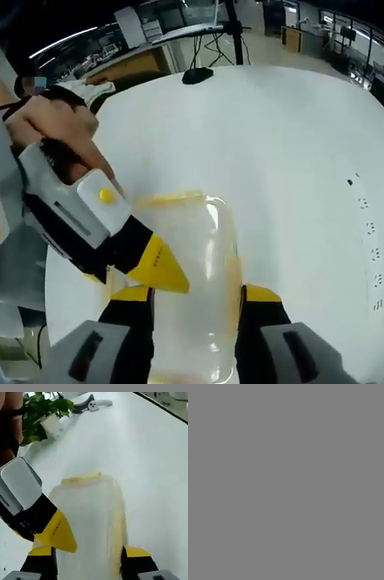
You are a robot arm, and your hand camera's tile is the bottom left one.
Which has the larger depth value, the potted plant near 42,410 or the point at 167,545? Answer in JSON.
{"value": "potted plant near 42,410"}
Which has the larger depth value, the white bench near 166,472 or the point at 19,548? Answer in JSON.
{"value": "point at 19,548"}
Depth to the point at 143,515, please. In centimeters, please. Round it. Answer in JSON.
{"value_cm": 17}
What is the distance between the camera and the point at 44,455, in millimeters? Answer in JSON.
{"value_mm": 426}
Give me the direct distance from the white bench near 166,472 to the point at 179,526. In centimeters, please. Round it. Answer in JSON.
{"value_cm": 11}
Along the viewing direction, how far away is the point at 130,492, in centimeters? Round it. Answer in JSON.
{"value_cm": 20}
